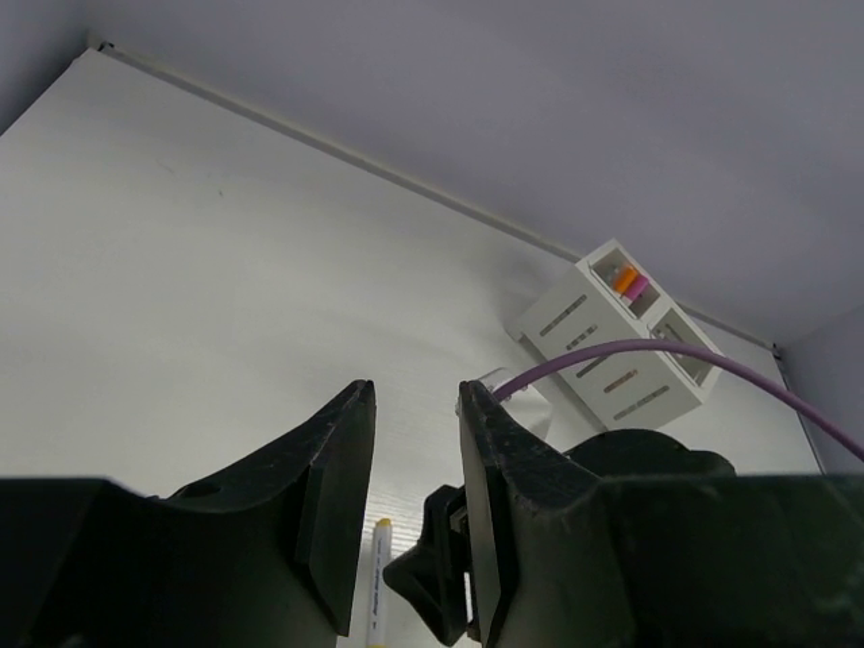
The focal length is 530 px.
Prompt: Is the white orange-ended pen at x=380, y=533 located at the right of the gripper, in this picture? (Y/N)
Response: N

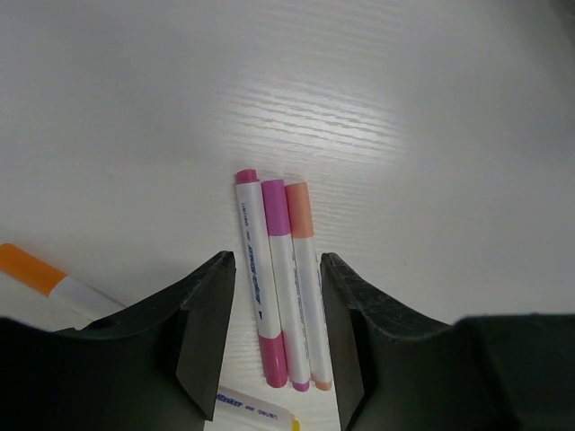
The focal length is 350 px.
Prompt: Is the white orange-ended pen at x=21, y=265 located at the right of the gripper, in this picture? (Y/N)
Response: N

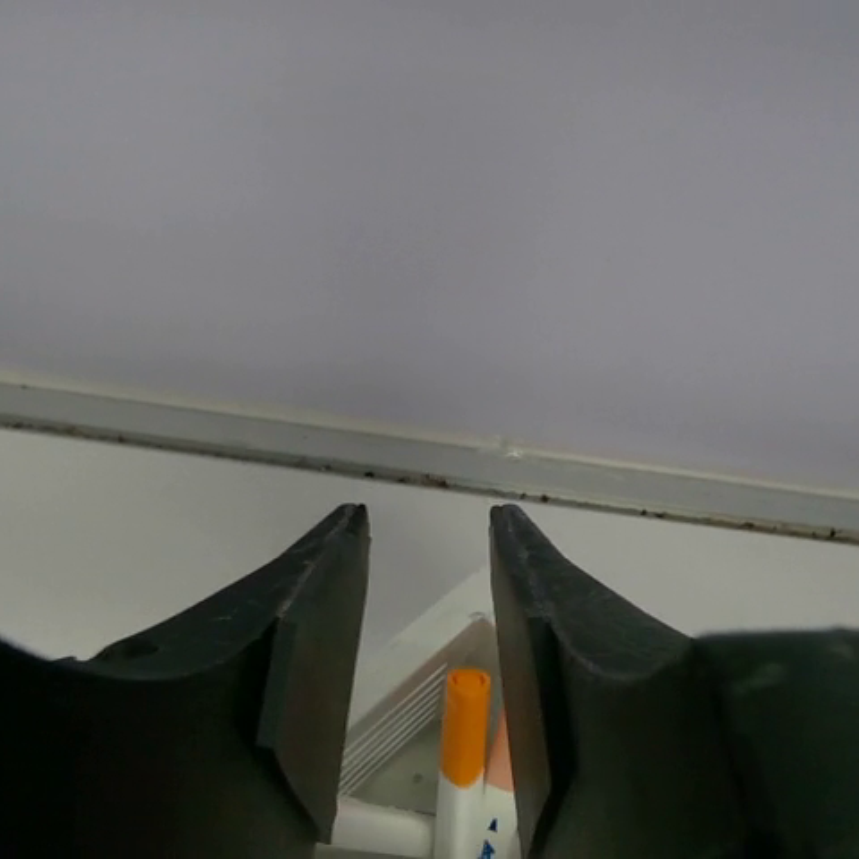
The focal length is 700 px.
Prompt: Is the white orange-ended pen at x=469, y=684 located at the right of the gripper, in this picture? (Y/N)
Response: Y

